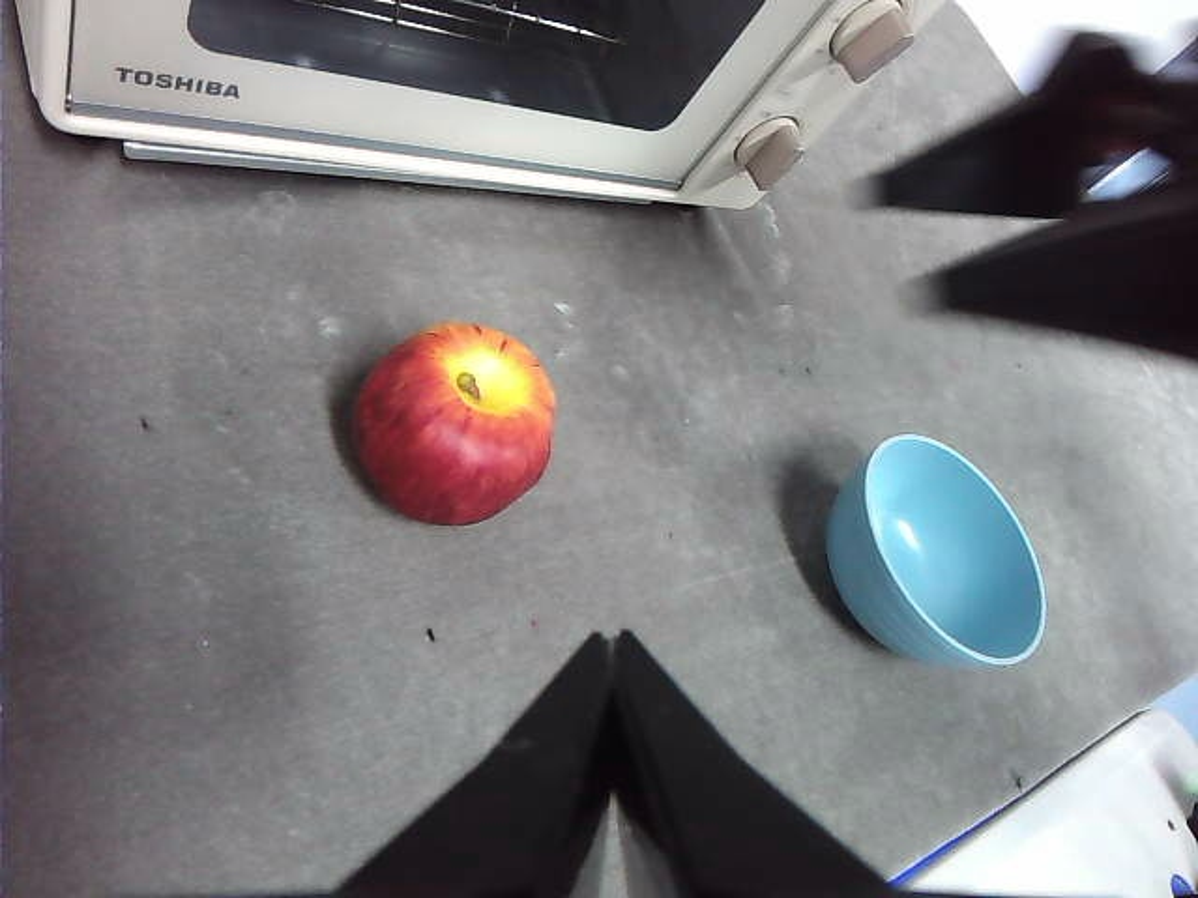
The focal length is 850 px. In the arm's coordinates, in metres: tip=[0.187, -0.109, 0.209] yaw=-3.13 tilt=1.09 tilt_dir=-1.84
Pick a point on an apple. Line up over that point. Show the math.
Apple: pixel (455, 425)
Spot straight below the gripper: (314, 897)
Offset right in the picture ~ 0.004 m
Offset up in the picture ~ 0.135 m
Picture right, in the arm's axes = (cos(yaw), sin(yaw)) = (cos(-3.13), sin(-3.13)) = (-1.000, -0.012)
Picture up, in the arm's axes = (-sin(yaw), cos(yaw)) = (0.012, -1.000)
Move = offset right * picture right + offset up * picture up = 0.004 * (-1.000, -0.012) + 0.135 * (0.012, -1.000) = (-0.002, -0.135) m
New position = tip + move = (0.187, -0.109) + (-0.002, -0.135) = (0.185, -0.244) m
Distance to move = sqrt((-0.002)**2 + (-0.135)**2) = 0.135 m
Lined up before moving (within 0.02 m)? 0.135 >= 0.02, so no
